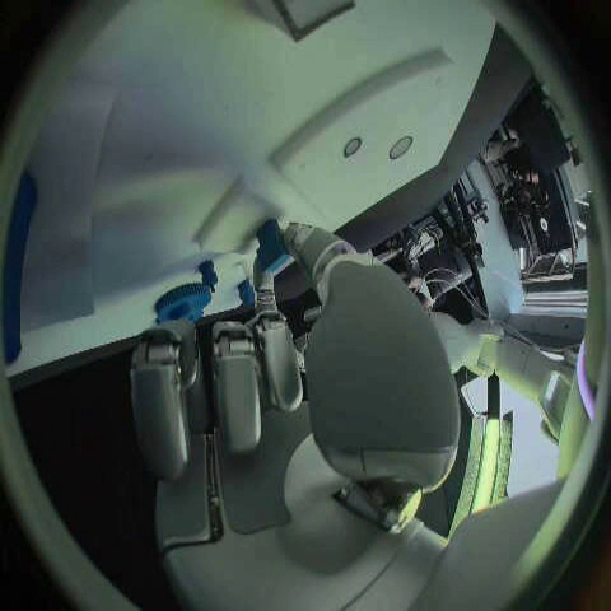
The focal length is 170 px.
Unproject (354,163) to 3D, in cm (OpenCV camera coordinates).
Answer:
(3.7, -7.7, 9.8)

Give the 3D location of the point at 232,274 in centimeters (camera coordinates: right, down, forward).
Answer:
(-7.8, -2.8, 18.5)

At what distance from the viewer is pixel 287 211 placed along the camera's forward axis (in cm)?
12.3

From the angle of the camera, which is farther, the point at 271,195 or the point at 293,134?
the point at 271,195

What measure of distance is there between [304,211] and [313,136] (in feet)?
0.224

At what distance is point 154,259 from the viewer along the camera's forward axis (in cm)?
8.9

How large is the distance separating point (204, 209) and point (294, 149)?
57mm

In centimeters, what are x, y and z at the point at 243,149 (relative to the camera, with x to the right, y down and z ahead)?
(-2.7, -5.9, 6.5)

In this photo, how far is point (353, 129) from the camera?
70mm

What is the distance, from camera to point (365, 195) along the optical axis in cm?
15.4

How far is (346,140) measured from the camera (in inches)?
3.01

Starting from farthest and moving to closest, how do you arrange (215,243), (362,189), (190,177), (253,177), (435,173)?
(435,173)
(362,189)
(215,243)
(253,177)
(190,177)

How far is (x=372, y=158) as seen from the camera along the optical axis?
0.099 m

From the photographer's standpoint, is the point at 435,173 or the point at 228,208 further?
the point at 435,173

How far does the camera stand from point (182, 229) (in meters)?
0.086

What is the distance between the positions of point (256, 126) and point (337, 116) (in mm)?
39

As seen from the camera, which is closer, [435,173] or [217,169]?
[217,169]

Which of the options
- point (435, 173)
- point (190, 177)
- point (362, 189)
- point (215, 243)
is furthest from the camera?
point (435, 173)

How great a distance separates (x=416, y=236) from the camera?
3.305 ft

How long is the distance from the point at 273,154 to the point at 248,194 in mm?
22

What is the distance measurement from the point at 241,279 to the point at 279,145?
159 mm

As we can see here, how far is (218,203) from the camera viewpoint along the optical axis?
0.282 ft
